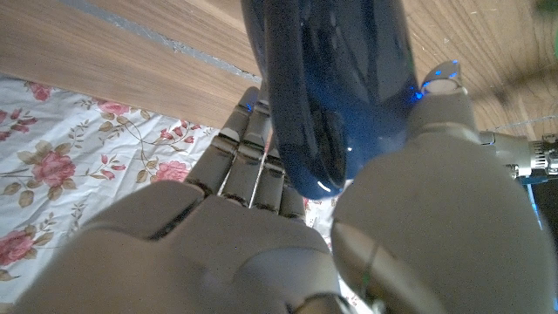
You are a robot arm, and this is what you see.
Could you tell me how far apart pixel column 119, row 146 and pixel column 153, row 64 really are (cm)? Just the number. 22.3
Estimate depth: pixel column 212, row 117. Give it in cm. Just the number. 48.5
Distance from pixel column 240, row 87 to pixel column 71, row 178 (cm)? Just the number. 37.1
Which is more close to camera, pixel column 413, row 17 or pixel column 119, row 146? pixel column 413, row 17
